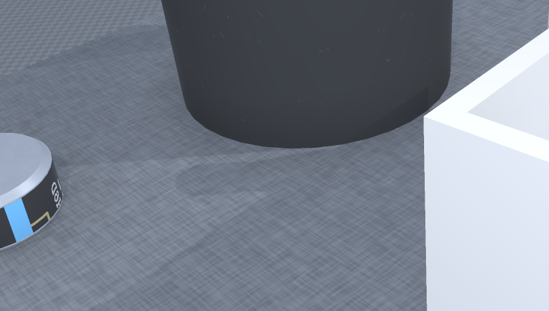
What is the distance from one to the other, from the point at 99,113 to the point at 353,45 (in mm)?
206

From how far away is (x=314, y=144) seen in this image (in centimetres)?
52.6

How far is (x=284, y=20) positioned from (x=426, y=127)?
0.27 metres

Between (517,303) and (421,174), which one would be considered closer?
(517,303)

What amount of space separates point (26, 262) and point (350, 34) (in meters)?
0.23

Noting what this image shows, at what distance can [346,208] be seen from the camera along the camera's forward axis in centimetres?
47.2

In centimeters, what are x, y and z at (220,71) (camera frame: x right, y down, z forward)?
(-3.4, -5.2, 51.8)

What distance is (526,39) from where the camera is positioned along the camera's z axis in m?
0.62

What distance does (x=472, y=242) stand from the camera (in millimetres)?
232

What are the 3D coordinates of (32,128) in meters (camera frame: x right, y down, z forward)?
(-0.171, -0.019, 0.590)

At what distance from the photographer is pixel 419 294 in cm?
40.8

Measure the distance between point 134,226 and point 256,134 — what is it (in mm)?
102

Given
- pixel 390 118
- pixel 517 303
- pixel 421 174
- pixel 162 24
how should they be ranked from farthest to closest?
1. pixel 162 24
2. pixel 390 118
3. pixel 421 174
4. pixel 517 303

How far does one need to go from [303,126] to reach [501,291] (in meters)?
0.29

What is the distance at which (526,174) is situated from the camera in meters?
0.21

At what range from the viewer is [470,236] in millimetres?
232

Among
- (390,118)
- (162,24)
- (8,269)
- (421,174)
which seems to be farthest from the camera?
(162,24)

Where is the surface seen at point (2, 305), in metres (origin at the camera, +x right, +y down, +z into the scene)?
(-0.143, 0.079, 0.436)

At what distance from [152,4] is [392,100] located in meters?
1.90

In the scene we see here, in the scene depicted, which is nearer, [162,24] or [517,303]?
[517,303]

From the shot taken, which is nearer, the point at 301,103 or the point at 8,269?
the point at 8,269

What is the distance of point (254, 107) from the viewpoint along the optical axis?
52.0 centimetres

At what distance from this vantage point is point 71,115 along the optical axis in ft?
1.97
